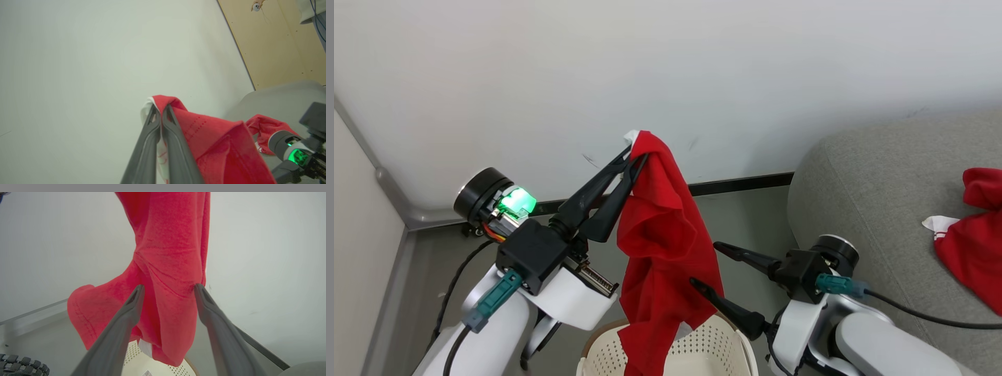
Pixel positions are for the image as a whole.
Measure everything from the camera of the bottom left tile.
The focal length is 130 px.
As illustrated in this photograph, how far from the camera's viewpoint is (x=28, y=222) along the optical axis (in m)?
0.44

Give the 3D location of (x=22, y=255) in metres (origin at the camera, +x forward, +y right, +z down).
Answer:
(0.470, -0.552, -0.150)

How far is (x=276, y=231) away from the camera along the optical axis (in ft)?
1.20

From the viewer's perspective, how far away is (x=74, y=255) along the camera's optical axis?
583 mm

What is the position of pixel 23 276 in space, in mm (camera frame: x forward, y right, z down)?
(502, -583, -74)

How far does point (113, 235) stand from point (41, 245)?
0.30 meters

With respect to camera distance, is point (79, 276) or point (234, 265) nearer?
point (234, 265)

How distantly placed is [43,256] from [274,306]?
3.077 ft

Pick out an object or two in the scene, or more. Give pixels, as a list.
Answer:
- red garment (168,269)

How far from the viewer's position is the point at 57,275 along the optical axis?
579 millimetres

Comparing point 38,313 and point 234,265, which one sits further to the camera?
point 38,313

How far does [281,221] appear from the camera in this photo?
34.8 centimetres

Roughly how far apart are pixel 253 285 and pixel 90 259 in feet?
2.41

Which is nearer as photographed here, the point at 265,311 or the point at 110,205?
the point at 265,311

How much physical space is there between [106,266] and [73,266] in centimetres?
15.0

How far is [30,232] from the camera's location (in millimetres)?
457

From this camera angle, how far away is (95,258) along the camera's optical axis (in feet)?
2.08

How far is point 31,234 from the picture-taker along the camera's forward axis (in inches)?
18.22
